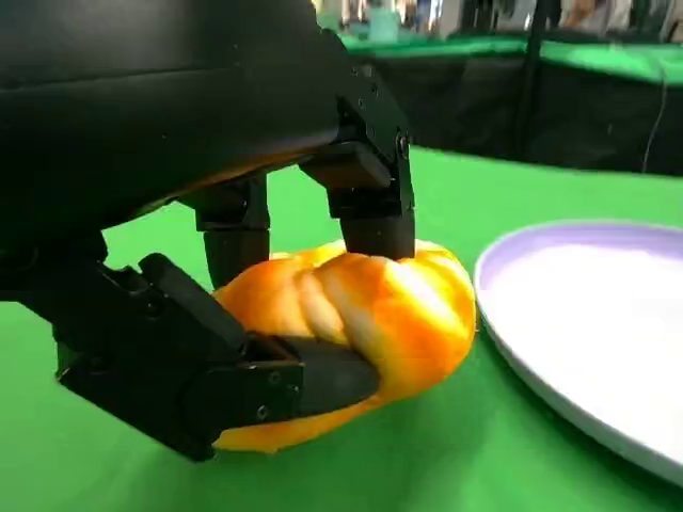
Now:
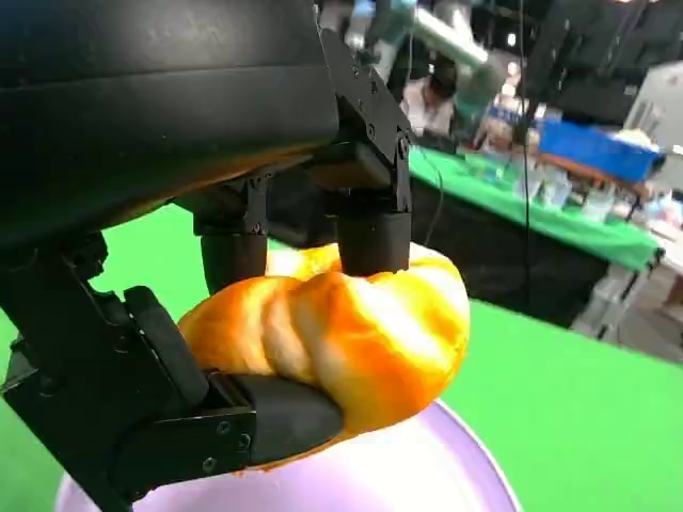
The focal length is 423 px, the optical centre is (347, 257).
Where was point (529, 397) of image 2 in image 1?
out of view
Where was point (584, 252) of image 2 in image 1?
out of view
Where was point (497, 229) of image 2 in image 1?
out of view
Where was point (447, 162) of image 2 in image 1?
[663, 53]
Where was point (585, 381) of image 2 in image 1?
out of view
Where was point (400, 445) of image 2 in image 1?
out of view
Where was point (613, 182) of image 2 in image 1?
out of view
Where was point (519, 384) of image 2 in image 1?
out of view
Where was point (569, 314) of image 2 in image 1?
out of view
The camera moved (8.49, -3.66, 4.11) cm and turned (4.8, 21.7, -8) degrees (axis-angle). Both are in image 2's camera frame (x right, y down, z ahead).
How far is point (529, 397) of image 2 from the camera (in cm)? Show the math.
Match in image 1: out of view, so can't triangulate
Depth ≈ 33.6 cm
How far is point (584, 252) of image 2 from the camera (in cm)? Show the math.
Match in image 1: out of view, so can't triangulate
Depth ≈ 83.2 cm
